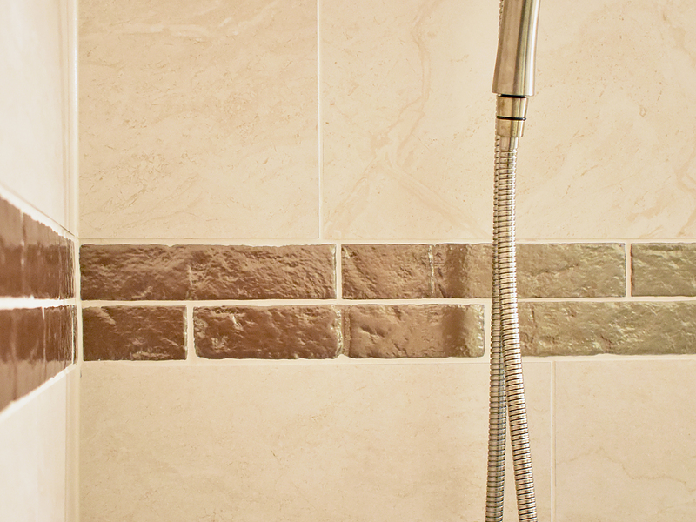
**How far is the rectangular subway tile near x=207, y=272 located from the hose connector nut near x=511, y=116 (centimetres)?**
Estimated: 26.4 cm.

**How far is the rectangular subway tile near x=207, y=272 from me, looking through this camera (centimetres)?**
Roughly 73.5 cm from the viewpoint.

**How far does the hose connector nut near x=511, y=116 lie from the point of view of this shot (centimetres)?**
It's about 68.1 cm away.

**Straight-line distance, the spot at pixel x=163, y=114 to the spot at pixel x=562, y=40 (centimetres)?**
About 32.8 cm.

